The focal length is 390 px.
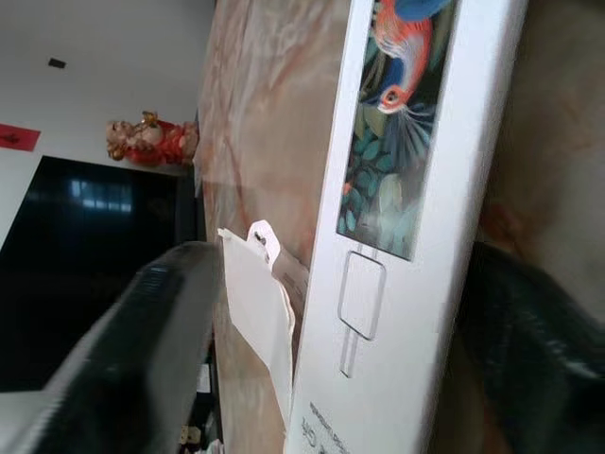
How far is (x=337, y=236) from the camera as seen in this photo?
0.399ft

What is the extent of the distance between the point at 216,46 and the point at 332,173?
64.4 centimetres

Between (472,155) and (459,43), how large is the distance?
0.024 meters

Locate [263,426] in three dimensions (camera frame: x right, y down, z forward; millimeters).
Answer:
(-30, 142, 273)

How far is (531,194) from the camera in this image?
103mm

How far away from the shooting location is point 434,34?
8.5 centimetres

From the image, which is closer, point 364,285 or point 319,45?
point 364,285

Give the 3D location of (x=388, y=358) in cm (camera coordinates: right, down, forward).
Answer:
(1.9, 3.1, 9.0)

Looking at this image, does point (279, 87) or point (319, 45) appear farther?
point (279, 87)

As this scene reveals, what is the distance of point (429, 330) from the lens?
3.08 inches

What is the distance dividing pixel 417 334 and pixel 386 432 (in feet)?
0.085

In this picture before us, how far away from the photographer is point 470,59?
7.4 centimetres

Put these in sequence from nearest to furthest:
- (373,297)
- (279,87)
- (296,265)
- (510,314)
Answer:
(510,314)
(373,297)
(296,265)
(279,87)

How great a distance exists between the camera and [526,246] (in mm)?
102

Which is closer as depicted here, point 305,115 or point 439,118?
point 439,118

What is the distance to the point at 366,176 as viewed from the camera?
0.362ft

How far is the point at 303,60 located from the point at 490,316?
24.7cm

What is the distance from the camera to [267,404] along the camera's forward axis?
269 millimetres

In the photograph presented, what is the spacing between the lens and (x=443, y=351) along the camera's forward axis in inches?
3.03

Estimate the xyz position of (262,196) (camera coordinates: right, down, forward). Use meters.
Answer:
(-0.037, -0.027, 0.332)

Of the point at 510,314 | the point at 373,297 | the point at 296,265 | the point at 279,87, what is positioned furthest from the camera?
the point at 279,87

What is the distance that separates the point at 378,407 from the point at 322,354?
3.1cm
